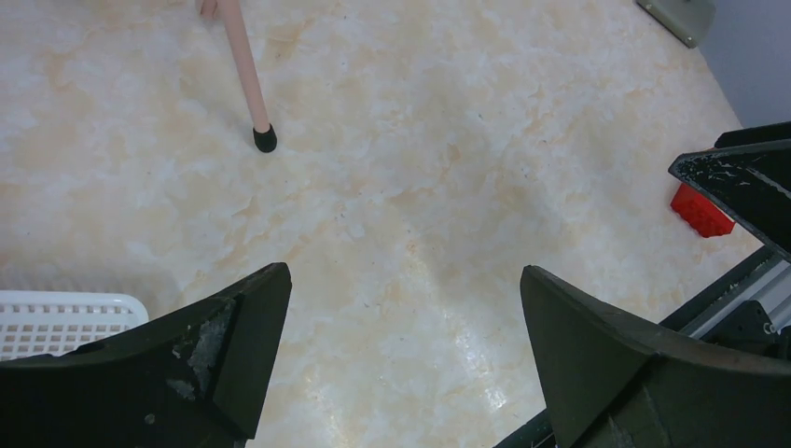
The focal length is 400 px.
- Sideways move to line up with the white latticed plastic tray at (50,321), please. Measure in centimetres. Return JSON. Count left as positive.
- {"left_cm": 27.1}
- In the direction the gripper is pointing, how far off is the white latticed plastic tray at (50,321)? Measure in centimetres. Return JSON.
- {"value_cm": 5.9}
